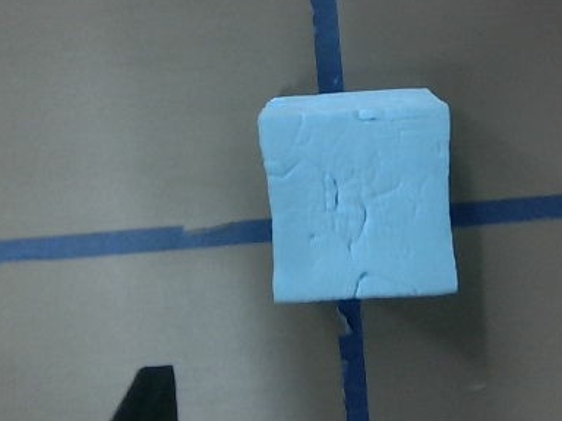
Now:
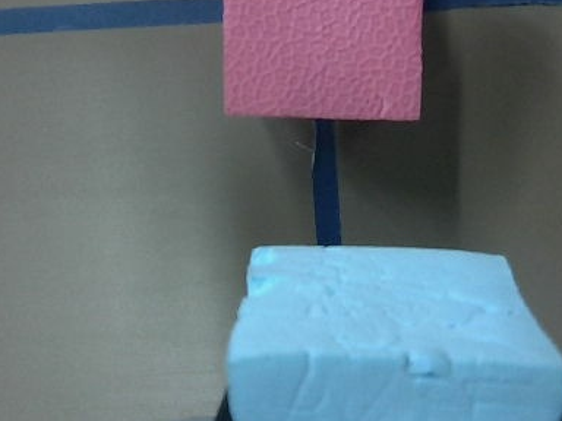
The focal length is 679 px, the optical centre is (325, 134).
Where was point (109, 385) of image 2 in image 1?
[79, 23]
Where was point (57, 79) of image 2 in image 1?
out of view
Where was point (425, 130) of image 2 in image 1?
out of view
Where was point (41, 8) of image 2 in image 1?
out of view
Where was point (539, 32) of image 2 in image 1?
out of view
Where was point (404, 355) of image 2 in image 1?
moved
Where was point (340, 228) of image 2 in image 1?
out of view
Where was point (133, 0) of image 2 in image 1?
out of view
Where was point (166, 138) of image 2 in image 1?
out of view
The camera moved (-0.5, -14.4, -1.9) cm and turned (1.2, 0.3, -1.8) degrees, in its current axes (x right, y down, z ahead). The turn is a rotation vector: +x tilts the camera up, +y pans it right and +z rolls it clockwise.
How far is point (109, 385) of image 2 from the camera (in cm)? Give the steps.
Match in image 1: (79, 23)
Lens distortion: small
Without the rotation = (79, 23) rotated by (-1.2, -0.3, 1.8) degrees = (79, 30)
Parallax in y = 30 - 385 = -355 px
Pixels from centre = 30 - 134 = -104 px
Depth = (focal length × move down - pixels from centre × move ahead) / parallax = (679 × (-14.4) - (-104) × (-1.9)) / (-355) = (-9777.6 - 197.6) / (-355) = -9975.2 / (-355) = 28.1 cm
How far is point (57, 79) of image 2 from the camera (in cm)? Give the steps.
Match in image 1: out of view, so can't triangulate
Depth ≈ 26.3 cm
